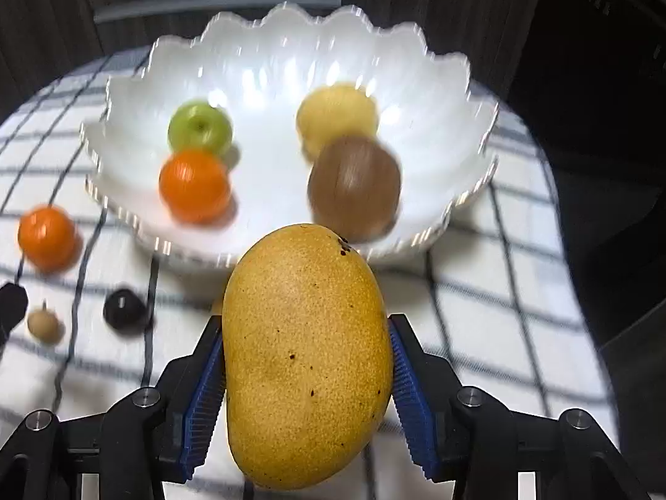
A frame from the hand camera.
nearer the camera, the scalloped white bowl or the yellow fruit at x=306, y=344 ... The yellow fruit.
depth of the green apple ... 25.3 centimetres.
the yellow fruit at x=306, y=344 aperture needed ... 4.5 centimetres.
